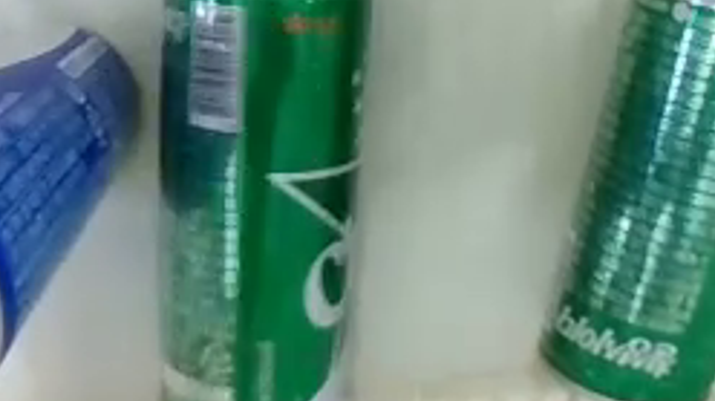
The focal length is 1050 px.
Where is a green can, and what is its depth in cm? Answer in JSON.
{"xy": [266, 21], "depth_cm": 23.4}
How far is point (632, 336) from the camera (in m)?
0.27
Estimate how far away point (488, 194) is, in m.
0.30
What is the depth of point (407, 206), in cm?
30.2
